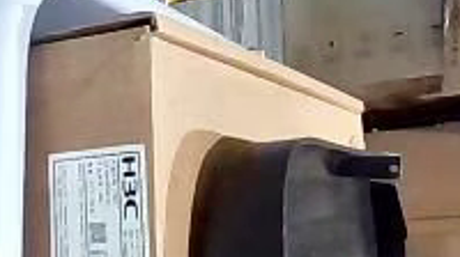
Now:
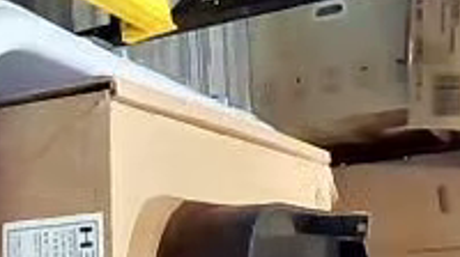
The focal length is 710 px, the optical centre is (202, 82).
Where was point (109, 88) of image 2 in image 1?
[149, 23]
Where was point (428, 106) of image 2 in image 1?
out of view
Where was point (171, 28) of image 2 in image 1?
out of view
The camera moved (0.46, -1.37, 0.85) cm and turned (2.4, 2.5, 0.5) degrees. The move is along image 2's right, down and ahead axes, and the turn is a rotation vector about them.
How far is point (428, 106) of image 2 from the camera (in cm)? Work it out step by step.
Same point in image 1: out of view, so can't triangulate
Depth ~ 139.1 cm
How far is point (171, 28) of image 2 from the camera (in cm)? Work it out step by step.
Same point in image 1: out of view, so can't triangulate
Depth ~ 96.7 cm
